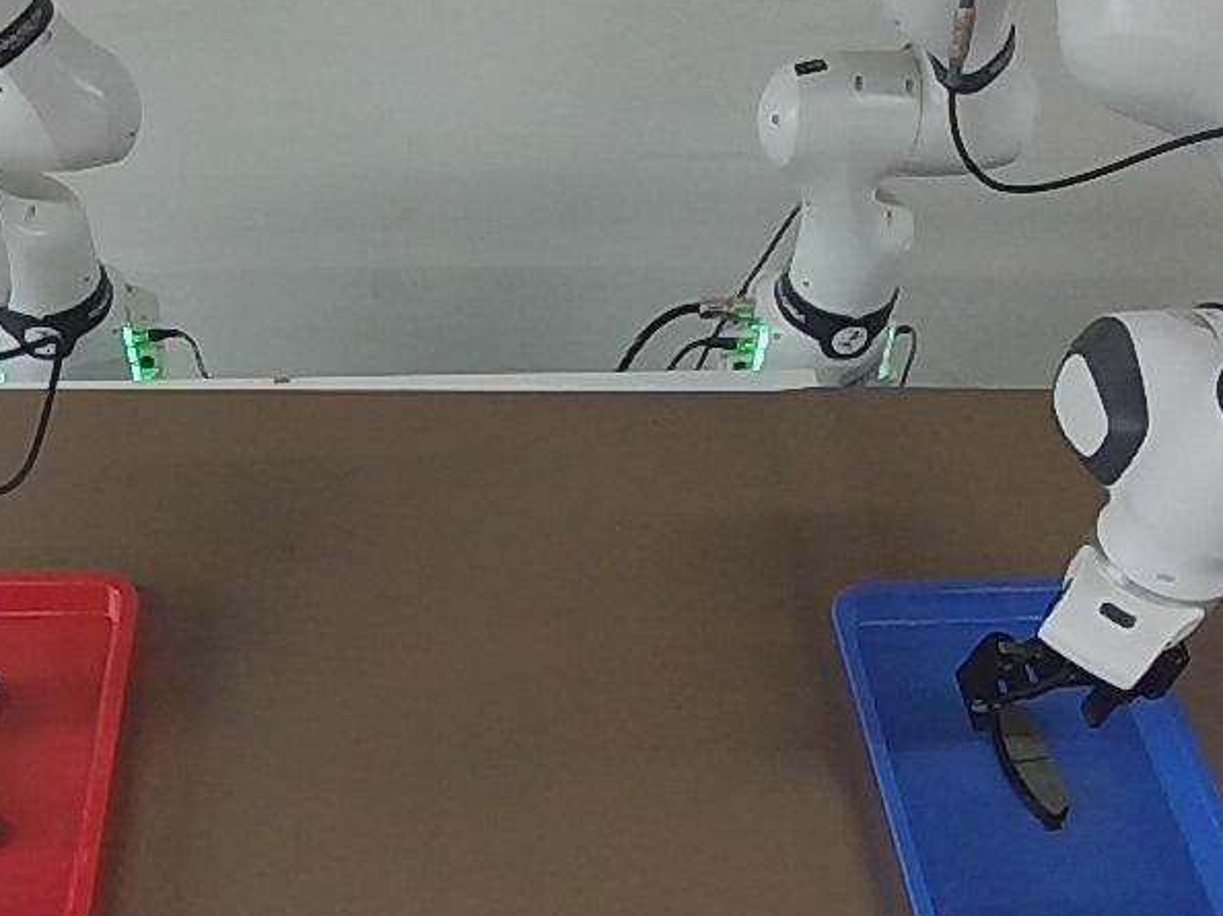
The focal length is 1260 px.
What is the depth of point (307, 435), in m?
1.207
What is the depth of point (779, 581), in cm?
111.5
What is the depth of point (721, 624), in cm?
108.7
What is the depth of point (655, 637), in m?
1.078
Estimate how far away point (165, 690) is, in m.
1.037
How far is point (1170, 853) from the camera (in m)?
0.968
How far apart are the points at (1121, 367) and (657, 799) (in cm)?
44.2
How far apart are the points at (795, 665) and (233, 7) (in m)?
1.094
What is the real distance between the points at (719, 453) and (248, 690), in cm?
50.5
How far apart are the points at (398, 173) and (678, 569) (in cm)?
90.9
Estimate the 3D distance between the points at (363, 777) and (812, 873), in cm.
35.1
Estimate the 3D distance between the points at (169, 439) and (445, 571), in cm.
30.7
